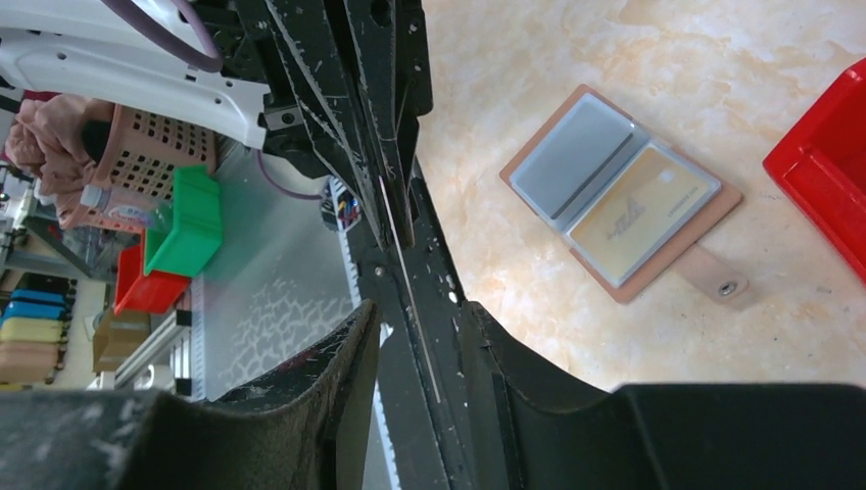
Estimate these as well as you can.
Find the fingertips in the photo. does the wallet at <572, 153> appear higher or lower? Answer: higher
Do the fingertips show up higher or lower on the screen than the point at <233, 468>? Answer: higher
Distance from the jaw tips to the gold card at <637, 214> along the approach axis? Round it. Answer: 14 centimeters
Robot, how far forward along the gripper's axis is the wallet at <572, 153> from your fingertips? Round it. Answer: 20 centimeters
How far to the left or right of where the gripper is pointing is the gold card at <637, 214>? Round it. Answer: right: 15 centimeters
